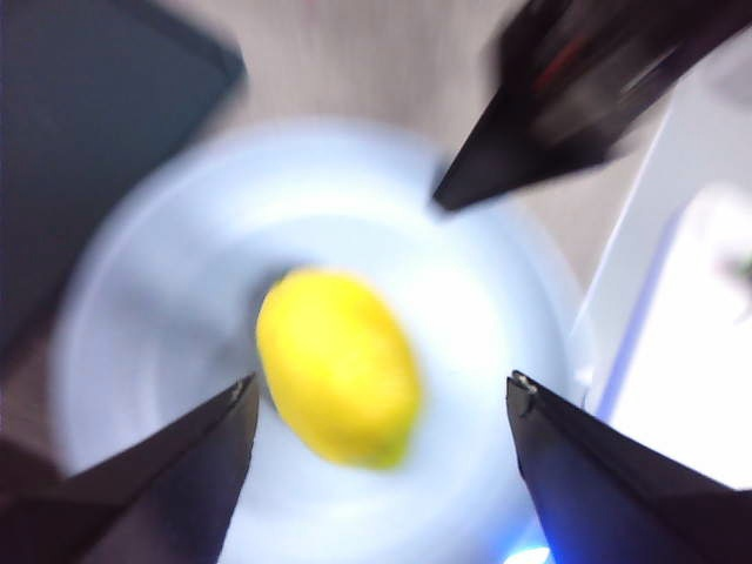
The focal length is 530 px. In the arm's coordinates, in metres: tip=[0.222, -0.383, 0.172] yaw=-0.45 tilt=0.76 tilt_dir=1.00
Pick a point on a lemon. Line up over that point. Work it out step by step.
Lemon: pixel (341, 370)
Spot straight below the gripper: (364, 429)
Offset right in the picture ≈ -0.009 m
Offset up in the picture ≈ 0.021 m
Picture right, in the arm's axes = (cos(yaw), sin(yaw)) = (cos(-0.45), sin(-0.45)) = (0.900, -0.435)
Picture up, in the arm's axes = (-sin(yaw), cos(yaw)) = (0.435, 0.900)
Move = offset right × picture right + offset up × picture up = -0.009 × (0.900, -0.435) + 0.021 × (0.435, 0.900) = (0.001, 0.023) m
Goal = tip + move = (0.222, -0.383) + (0.001, 0.023) = (0.223, -0.360) m
Distance to move = √(0.001² + 0.023²) = 0.023 m
Already lined up (within 0.02 m)? 0.023 ≥ 0.02, so no
